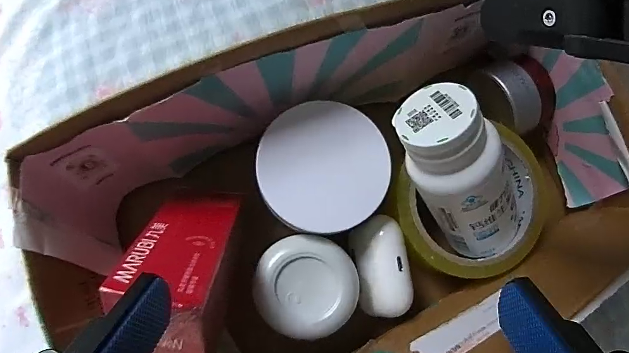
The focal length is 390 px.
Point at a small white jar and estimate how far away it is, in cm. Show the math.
Position in the image: (306, 287)
Opposite edges: (255, 275), (358, 300)
Size in pixels = √((358 − 255)² + (300 − 275)²) = 106 px
Physical size ≈ 5.3 cm
Distance = focal length × physical size ÷ size in pixels = 390 × 5.3 ÷ 106 = 19.5 cm
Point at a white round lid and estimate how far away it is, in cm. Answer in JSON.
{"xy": [324, 167], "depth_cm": 19.4}
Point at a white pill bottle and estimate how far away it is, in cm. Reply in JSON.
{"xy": [453, 173], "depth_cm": 17.1}
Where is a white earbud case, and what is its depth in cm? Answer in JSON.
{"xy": [382, 268], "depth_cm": 19.8}
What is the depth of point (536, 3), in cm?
10.2
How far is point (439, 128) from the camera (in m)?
0.163
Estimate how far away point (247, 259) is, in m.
0.224
